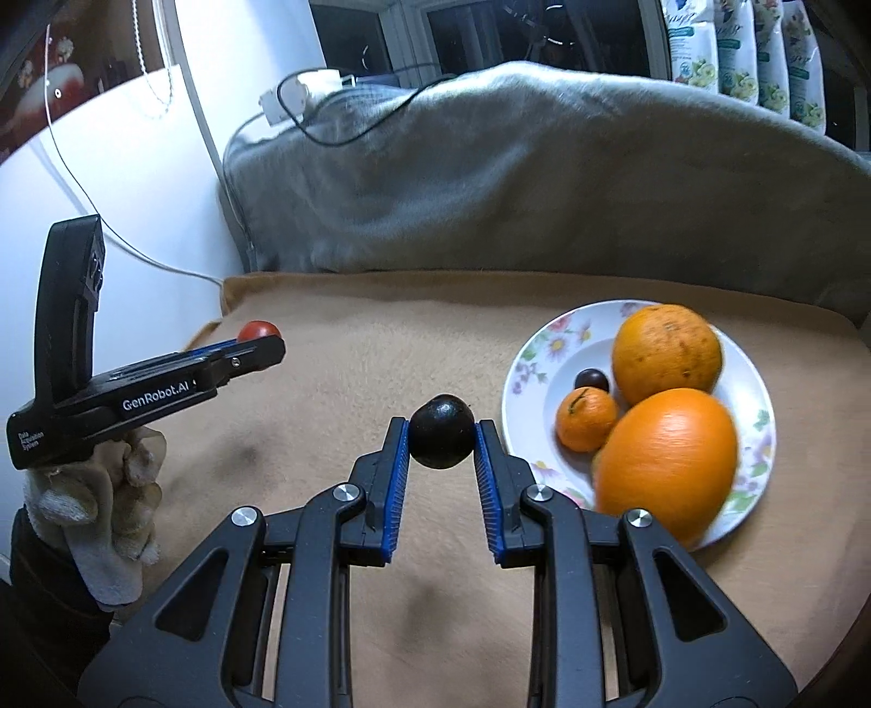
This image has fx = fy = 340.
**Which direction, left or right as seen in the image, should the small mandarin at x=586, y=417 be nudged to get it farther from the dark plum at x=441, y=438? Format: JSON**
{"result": "right"}

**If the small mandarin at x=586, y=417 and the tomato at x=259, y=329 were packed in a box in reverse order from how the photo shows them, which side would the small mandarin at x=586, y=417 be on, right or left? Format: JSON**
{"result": "left"}

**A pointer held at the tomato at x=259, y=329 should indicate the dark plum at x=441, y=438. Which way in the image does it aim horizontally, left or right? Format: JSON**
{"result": "right"}

